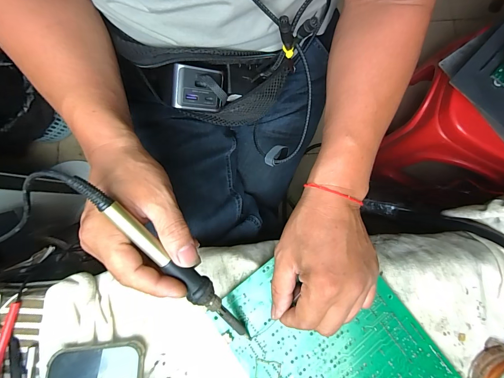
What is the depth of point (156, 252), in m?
0.231
